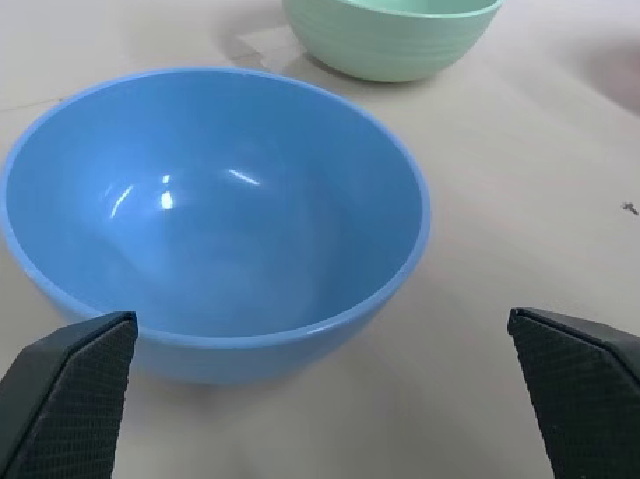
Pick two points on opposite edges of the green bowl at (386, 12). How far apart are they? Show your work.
Actual size ≈ 10.4 cm
Edge pixels: (287, 12), (495, 12)
Apparent size = 495 - 287 = 208 px
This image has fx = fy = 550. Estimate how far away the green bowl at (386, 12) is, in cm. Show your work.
Depth = focal length · actual size / apparent size = 550 · 10.4 / 208 = 27.5 cm
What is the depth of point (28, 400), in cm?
6.7
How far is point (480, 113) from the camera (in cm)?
30.9
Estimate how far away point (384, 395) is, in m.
0.179
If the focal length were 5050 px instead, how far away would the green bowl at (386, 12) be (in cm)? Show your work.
Depth = focal length · actual size / apparent size = 5050 · 10.4 / 208 = 252.5 cm
